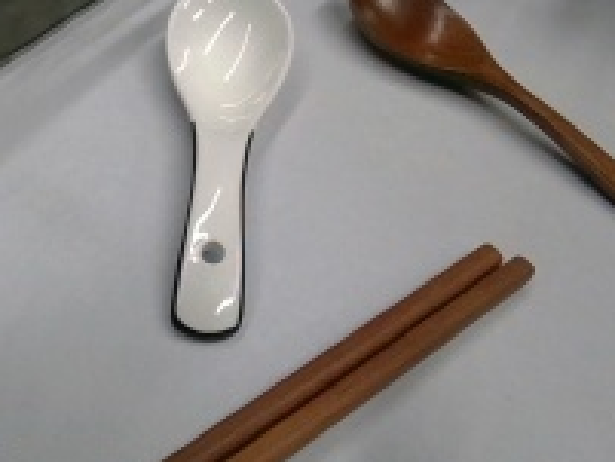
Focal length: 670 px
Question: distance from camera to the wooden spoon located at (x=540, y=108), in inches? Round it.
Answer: The depth is 9 inches.

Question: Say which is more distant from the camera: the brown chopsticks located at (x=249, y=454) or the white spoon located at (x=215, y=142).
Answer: The more distant is the white spoon.

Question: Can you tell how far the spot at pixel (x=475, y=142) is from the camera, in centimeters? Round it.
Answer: Around 23 centimeters.

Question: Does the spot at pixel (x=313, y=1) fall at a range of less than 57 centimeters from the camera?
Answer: yep

